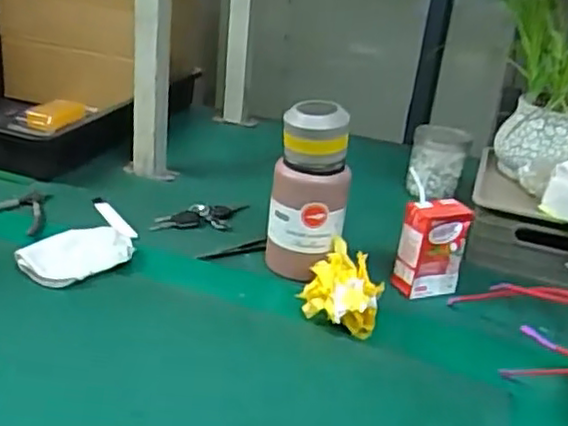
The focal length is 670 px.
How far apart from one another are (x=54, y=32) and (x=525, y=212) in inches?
33.49

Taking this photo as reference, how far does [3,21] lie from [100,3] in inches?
7.72

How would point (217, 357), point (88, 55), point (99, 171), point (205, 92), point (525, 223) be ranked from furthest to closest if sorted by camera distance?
1. point (205, 92)
2. point (88, 55)
3. point (99, 171)
4. point (525, 223)
5. point (217, 357)

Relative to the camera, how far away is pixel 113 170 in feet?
3.455

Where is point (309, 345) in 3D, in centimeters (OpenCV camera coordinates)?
(2.5, 13.6, 69.6)

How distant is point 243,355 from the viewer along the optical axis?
656mm

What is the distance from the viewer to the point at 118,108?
44.13 inches

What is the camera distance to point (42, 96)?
1.259 meters

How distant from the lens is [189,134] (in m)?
1.240

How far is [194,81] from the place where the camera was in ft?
4.463

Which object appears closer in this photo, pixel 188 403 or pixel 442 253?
pixel 188 403

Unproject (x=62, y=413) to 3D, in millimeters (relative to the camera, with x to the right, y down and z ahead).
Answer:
(-189, 171, 554)

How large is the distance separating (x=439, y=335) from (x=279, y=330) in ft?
0.574

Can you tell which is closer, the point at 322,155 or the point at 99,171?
the point at 322,155

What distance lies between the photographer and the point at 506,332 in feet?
2.465

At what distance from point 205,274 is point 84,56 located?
59.9 cm

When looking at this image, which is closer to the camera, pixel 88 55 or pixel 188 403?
pixel 188 403

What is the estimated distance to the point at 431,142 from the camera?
1.080 metres

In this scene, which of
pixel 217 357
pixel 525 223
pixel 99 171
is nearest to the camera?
pixel 217 357

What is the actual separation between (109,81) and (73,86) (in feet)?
0.248

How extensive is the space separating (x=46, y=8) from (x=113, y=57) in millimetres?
150

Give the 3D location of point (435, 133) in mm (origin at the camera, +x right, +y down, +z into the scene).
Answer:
(229, -122, 1076)

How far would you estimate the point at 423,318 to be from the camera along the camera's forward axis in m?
0.781
